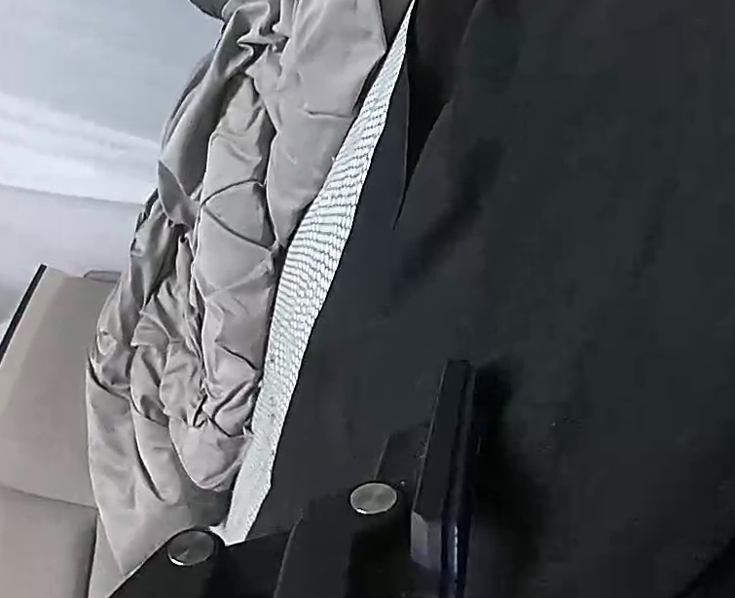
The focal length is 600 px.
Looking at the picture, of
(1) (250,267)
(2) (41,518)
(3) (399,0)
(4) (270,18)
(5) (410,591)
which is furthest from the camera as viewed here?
(2) (41,518)

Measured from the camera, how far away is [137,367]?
3.662ft

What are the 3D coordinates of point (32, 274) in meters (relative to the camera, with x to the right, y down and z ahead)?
(-1.520, -0.060, 2.399)

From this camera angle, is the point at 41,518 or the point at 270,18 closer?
the point at 270,18

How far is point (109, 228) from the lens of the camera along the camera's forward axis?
2.345 meters

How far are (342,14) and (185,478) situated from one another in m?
0.755

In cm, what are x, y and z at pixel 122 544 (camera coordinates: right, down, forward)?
(-54.3, 52.4, 113.4)

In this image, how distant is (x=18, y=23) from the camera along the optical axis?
69.44 inches

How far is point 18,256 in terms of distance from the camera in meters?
2.333

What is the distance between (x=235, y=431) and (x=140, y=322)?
39.4 cm

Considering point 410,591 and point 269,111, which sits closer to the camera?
point 410,591

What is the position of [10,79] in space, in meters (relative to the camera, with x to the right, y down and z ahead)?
(-1.424, -0.756, 1.905)

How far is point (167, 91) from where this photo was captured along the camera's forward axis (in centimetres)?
210.5

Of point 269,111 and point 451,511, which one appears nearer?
point 451,511

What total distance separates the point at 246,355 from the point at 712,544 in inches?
31.48

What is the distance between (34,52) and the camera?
1862 mm

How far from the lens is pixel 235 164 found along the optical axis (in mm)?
779

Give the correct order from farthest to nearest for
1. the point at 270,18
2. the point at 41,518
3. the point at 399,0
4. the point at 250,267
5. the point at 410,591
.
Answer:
the point at 41,518 > the point at 250,267 > the point at 270,18 > the point at 399,0 > the point at 410,591

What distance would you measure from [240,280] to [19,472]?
4.705ft

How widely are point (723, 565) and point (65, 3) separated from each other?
90.39 inches

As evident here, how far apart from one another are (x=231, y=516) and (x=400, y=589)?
843mm

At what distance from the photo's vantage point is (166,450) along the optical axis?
106.2 cm

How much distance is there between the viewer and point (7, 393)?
1.888 meters
